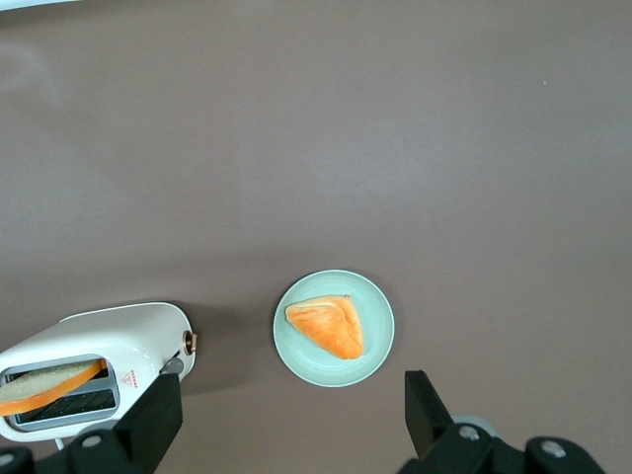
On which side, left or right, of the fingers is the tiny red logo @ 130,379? left
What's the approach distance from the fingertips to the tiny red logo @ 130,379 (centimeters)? 31.1 centimetres
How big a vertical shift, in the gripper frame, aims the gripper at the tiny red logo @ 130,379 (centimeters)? down: 17.1 centimetres
